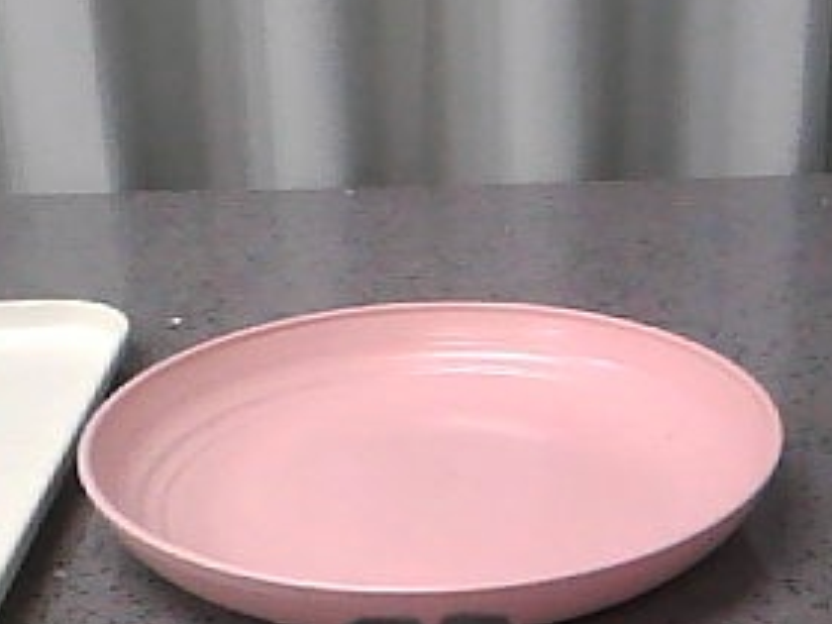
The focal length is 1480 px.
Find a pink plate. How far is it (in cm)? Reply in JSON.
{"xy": [530, 465], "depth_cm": 43.5}
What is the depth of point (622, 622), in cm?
36.3
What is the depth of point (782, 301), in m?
0.584
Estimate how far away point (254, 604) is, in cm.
34.4
